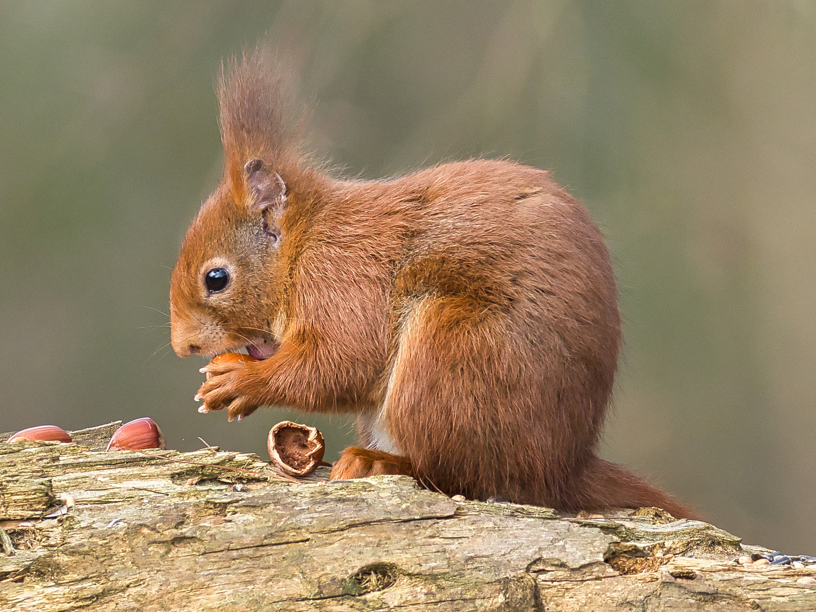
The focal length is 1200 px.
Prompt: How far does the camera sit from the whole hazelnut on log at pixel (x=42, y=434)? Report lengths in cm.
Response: 40.0

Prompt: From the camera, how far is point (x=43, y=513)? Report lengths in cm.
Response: 33.7

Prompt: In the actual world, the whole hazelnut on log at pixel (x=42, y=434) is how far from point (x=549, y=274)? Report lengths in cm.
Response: 17.7

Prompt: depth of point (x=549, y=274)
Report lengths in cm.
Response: 37.2

